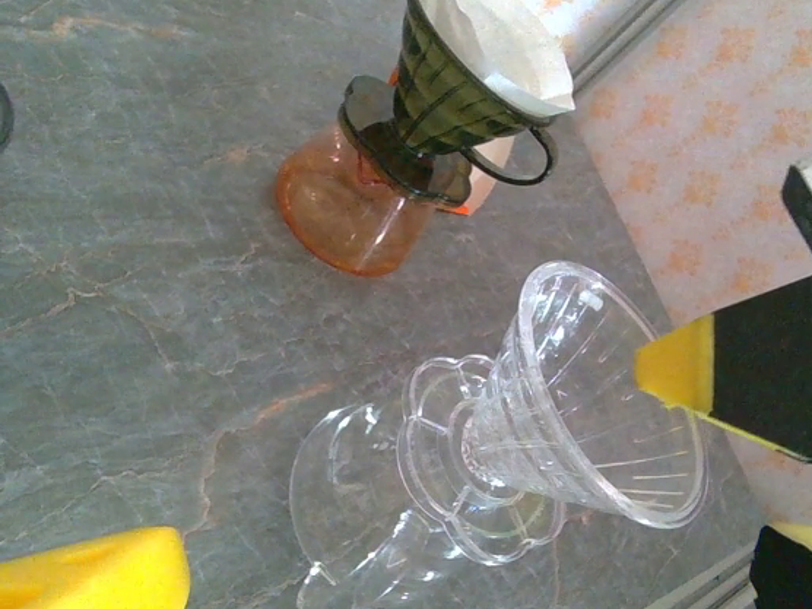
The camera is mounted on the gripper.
On the wrist cam picture, the dark dripper located at (437, 95) is away from where the fingers aim, vertically, by 5.9 centimetres up.
Compared with the fingertips, the orange carafe located at (343, 205) sits off to the side by 7.5 centimetres to the left.
The remaining forward travel before the fingers are even with the dark dripper located at (437, 95) is 24.6 centimetres.
The fingertips would come level with the orange carafe located at (343, 205) after a forward move of 27.3 centimetres.
